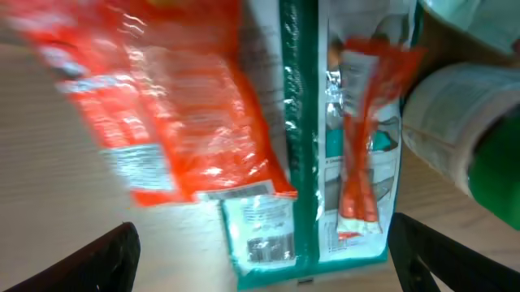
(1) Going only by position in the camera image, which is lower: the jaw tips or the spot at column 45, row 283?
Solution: the spot at column 45, row 283
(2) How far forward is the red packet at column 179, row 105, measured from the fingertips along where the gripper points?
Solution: 0.045 metres
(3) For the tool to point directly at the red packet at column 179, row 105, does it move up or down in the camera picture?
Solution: up
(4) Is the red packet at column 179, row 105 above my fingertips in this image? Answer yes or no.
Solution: yes
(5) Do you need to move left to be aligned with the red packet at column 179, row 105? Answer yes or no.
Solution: yes
